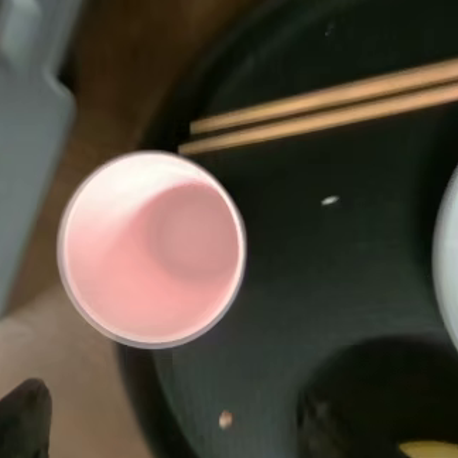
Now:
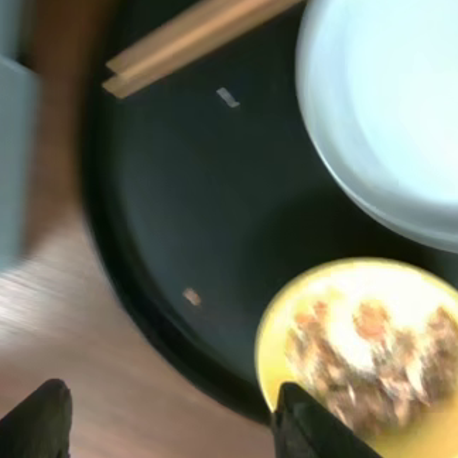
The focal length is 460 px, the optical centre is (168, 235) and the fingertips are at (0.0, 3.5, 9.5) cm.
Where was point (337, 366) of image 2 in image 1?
out of view
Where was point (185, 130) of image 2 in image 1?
[268, 224]
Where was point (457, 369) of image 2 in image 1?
out of view
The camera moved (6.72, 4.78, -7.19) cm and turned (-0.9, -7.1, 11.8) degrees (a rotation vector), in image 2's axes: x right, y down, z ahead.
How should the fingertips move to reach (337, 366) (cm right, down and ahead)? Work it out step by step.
In image 1: out of view, so can't triangulate
Depth by eye ~ 27.7 cm
Right of the camera = (x - centre x) * depth / focal length = (337 - 168) * 27.7 / 460 = 10.2 cm
Down from the camera = (y - centre y) * depth / focal length = (366 - 235) * 27.7 / 460 = 7.9 cm
From the fingertips = (right, down, depth) - fingertips = (10.2, 7.9, 27.7) - (0.0, 3.5, 9.5) = (10.2, 4.4, 18.2) cm
Would the fingertips close on that exact spot? no
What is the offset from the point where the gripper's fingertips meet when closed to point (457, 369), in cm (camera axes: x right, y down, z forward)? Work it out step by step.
In image 1: out of view, so can't triangulate
Depth by eye ~ 25.2 cm
Right of the camera ~ 16.0 cm
Down from the camera ~ 7.4 cm
From the fingertips = (right, down, depth) - fingertips = (16.0, 7.4, 25.2) - (0.0, 3.5, 9.5) = (16.0, 3.9, 15.7) cm
Would the fingertips close on that exact spot? no
